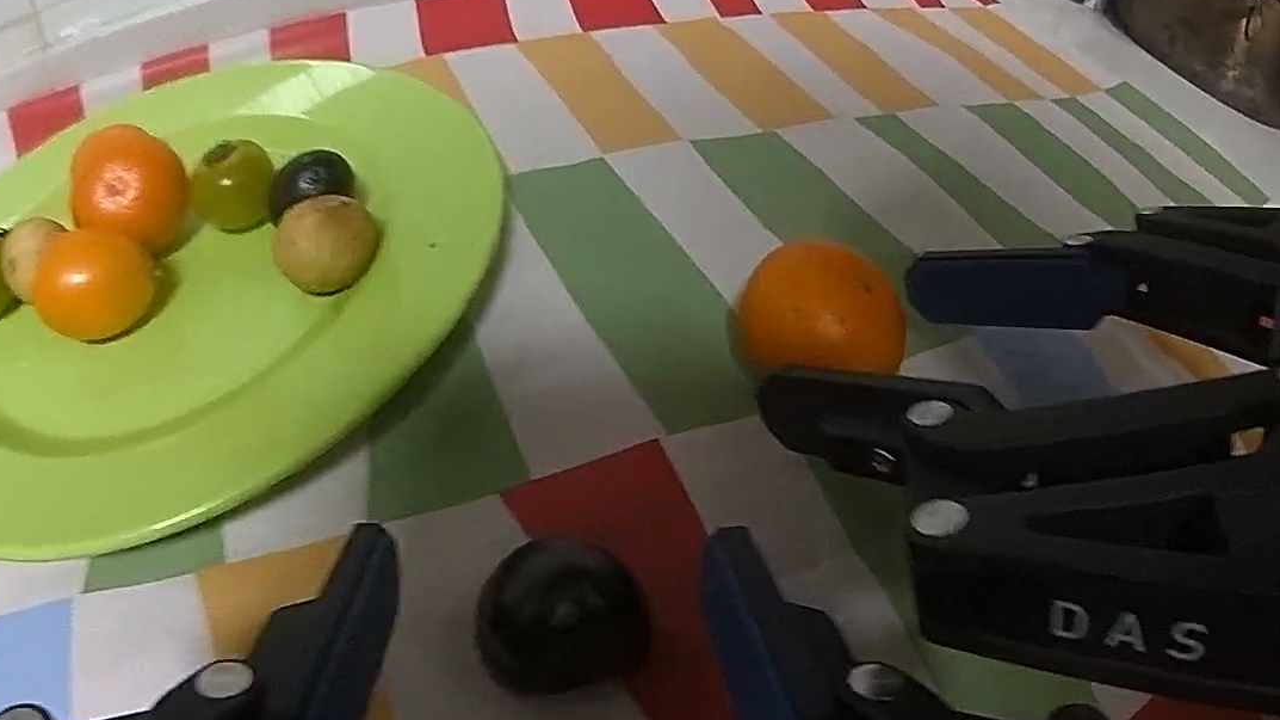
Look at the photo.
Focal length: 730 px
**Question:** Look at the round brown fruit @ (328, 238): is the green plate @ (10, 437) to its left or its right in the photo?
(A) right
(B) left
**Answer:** (B)

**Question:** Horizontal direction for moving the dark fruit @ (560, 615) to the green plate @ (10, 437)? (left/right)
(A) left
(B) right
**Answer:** (A)

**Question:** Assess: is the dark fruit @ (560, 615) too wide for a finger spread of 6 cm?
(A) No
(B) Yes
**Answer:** (A)

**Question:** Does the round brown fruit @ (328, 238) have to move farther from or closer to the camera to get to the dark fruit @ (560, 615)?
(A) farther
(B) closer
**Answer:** (B)

